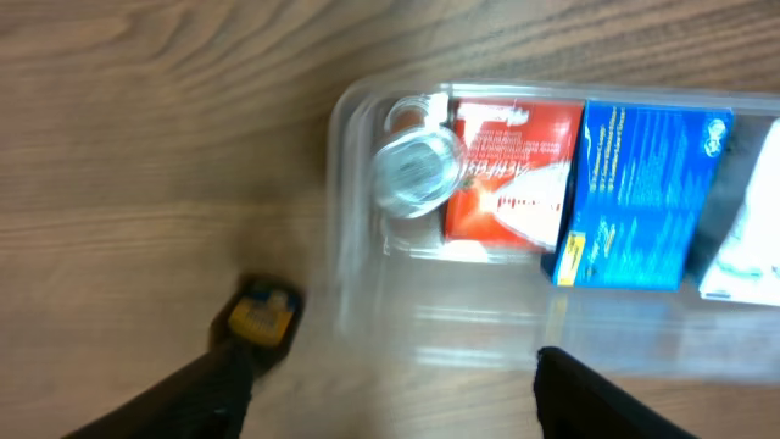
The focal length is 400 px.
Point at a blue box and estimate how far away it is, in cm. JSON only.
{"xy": [651, 145], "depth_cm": 22.0}
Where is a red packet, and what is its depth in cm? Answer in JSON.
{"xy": [516, 133], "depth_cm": 22.1}
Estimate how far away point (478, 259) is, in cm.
28.8
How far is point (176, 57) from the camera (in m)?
0.245
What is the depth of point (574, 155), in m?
0.230
